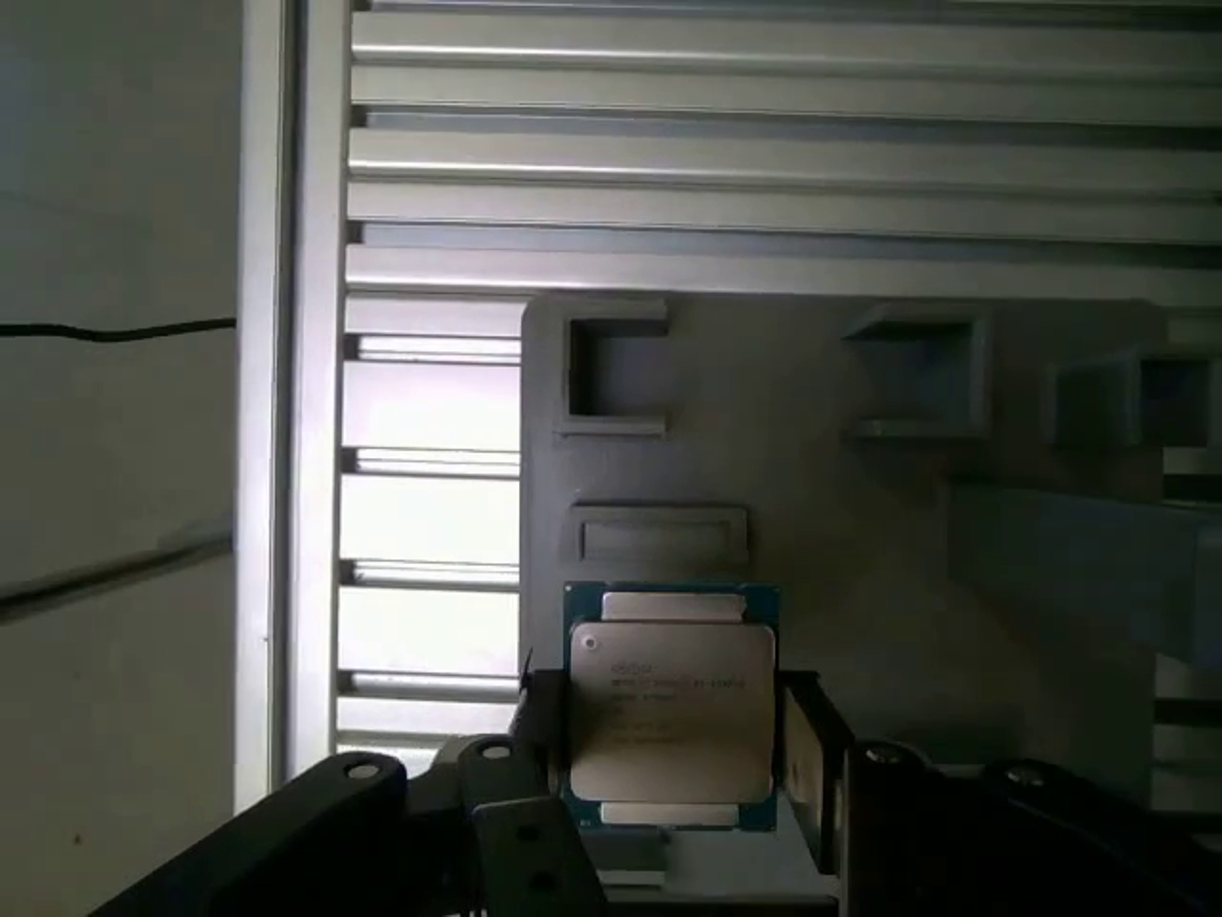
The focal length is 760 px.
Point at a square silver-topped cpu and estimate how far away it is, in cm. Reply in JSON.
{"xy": [673, 711], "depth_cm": 15.5}
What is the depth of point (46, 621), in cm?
113.1
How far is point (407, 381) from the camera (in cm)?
26.3
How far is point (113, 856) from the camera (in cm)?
114.9
